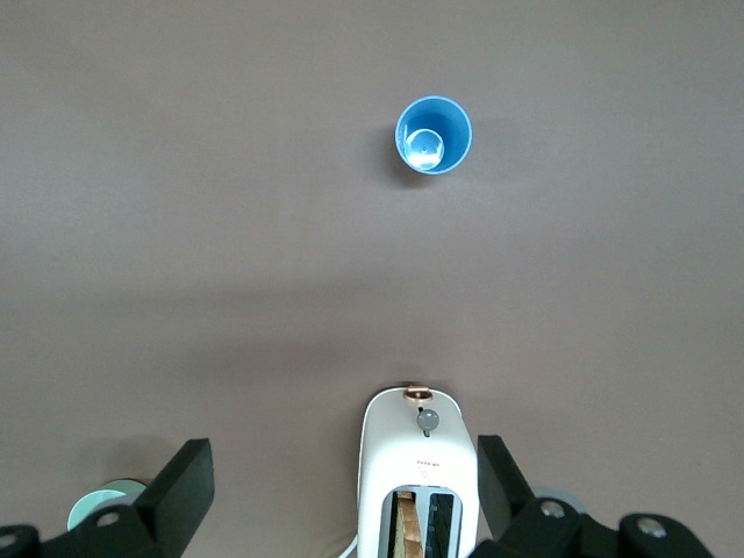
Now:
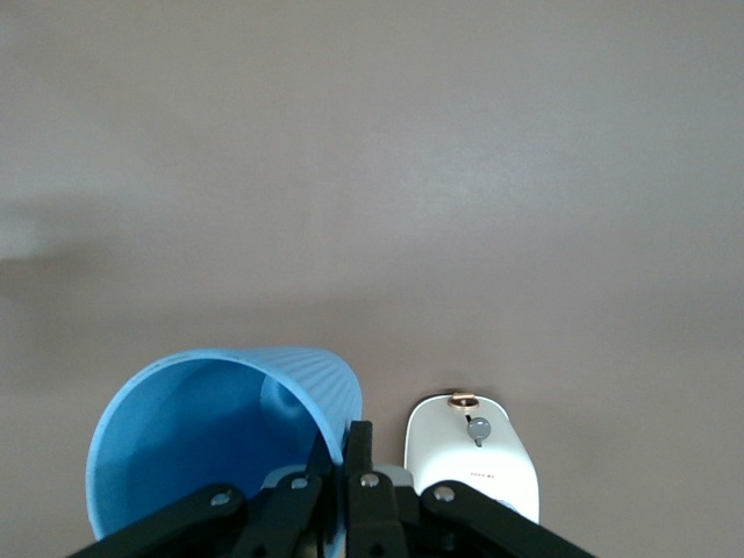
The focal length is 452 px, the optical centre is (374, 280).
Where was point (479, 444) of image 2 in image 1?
[427, 434]
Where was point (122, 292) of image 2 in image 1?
[85, 277]
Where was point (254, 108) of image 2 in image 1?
[223, 101]
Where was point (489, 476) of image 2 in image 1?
[435, 464]
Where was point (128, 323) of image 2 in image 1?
[91, 309]
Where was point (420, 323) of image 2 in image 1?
[379, 318]
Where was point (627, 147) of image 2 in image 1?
[580, 157]
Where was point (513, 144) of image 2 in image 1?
[474, 150]
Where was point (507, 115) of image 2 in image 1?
[469, 121]
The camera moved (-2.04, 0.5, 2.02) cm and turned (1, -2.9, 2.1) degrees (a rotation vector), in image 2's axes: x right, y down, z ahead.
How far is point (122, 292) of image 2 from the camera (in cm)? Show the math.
Same point in image 1: (85, 277)
Lens distortion: small
With the camera's turn undone = (85, 277) rotated by (-1, 2.9, -2.1) degrees = (116, 295)
Shift in x = 116 - 122 = -6 px, too small to triangulate
Depth by eye: about 61.5 cm
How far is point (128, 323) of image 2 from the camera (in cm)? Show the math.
Same point in image 1: (91, 309)
Lens distortion: small
With the camera's turn undone = (91, 309) rotated by (-1, 2.9, -2.1) degrees = (123, 326)
Shift in x = 123 - 128 = -5 px, too small to triangulate
Depth by eye: about 62.1 cm
